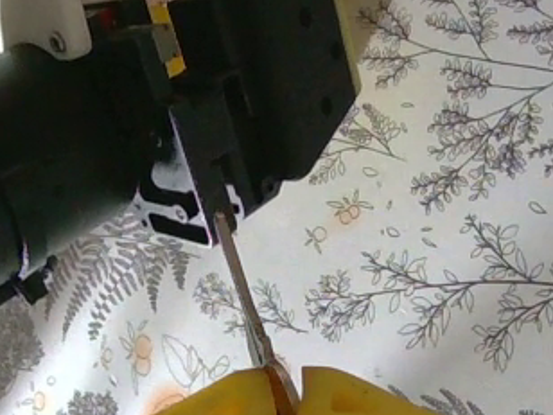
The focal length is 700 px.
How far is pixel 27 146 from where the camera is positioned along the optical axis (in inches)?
6.72

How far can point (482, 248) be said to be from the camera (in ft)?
0.739

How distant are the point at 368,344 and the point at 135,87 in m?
0.125

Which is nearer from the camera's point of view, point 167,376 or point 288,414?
point 288,414

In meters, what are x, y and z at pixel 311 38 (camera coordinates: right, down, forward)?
(0.010, -0.049, 0.202)

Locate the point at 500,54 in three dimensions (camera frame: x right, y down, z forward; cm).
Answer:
(7.4, -5.0, 22.8)

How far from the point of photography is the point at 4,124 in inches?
6.63

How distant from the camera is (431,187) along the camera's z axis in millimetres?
238

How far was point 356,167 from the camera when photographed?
25.8 cm

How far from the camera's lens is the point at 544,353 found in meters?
0.211

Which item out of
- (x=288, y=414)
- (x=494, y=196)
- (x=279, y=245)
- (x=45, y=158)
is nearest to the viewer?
(x=288, y=414)

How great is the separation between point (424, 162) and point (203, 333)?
11.9 centimetres

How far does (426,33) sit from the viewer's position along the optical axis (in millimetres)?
245

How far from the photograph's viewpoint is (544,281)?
21.2 centimetres

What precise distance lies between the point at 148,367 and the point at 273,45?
0.581ft

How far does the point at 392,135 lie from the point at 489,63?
4.2cm

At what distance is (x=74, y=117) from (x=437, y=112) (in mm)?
123

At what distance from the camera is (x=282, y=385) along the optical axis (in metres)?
0.087

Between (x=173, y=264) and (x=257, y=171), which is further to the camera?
(x=173, y=264)

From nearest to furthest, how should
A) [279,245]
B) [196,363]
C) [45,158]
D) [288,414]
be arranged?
[288,414] → [45,158] → [279,245] → [196,363]

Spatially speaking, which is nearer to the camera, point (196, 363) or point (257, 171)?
point (257, 171)

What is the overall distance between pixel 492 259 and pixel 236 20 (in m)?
0.109

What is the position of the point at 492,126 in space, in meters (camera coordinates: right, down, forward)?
(0.070, -0.026, 0.227)
